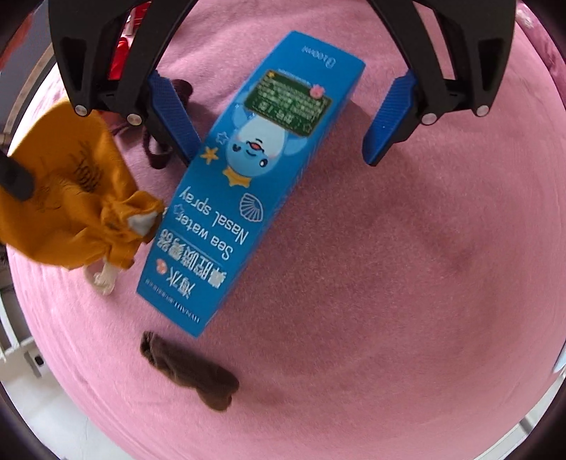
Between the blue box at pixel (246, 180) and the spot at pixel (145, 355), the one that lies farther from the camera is the spot at pixel (145, 355).
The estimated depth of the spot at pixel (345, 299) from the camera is 5.2 inches.
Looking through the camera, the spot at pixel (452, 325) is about 5.0 inches away.
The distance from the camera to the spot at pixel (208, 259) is 3.7 inches.
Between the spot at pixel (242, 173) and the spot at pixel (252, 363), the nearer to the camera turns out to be the spot at pixel (242, 173).
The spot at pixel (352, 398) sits 5.4 inches from the camera.
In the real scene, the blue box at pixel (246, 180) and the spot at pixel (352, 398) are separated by 7.7 inches, point to point.
